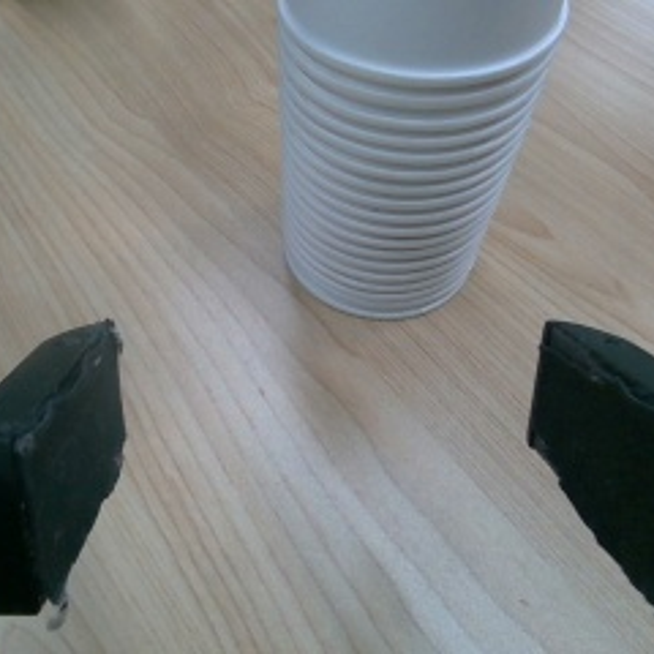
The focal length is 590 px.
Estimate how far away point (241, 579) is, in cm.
16.3
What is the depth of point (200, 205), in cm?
24.3
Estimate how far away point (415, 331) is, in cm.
20.7
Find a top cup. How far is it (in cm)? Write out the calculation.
Position in the image: (418, 44)
Opposite edges: (306, 43), (551, 43)
Span in the image = 551 − 306 = 245 px
Physical span ≈ 5.6 cm
Distance = focal length × physical span / span in the image = 590 × 5.6 / 245 = 13.5 cm
